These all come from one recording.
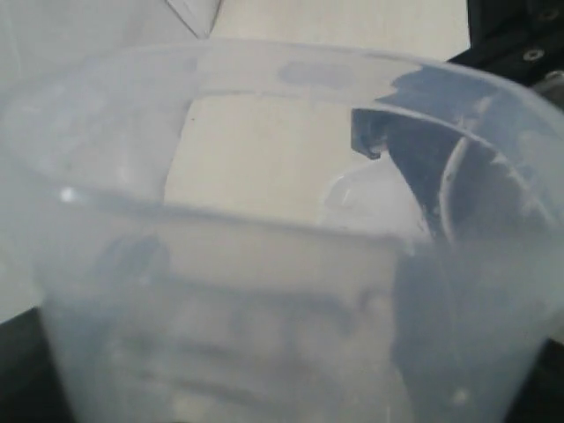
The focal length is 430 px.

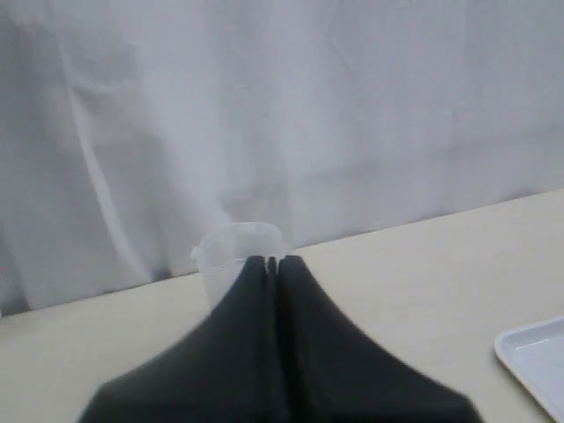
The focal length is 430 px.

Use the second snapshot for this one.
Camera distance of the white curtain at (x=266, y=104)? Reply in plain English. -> It's 572 mm away.
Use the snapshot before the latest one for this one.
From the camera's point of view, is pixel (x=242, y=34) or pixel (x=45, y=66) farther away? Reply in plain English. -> Pixel (x=242, y=34) is further away.
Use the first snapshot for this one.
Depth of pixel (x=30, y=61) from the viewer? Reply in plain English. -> 468 mm, roughly.
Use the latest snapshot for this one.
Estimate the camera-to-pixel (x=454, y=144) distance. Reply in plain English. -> Maybe 676 mm.
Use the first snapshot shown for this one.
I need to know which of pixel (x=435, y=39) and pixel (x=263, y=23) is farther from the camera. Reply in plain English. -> Pixel (x=263, y=23) is more distant.
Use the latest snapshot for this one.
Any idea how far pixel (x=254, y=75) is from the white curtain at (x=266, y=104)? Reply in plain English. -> About 42 mm, straight-line.
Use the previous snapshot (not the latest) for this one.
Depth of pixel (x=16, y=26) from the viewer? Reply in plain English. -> Maybe 459 mm.
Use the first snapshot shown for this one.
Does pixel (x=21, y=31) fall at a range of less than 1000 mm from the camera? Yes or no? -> Yes.
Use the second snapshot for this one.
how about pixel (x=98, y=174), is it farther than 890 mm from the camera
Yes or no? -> No.
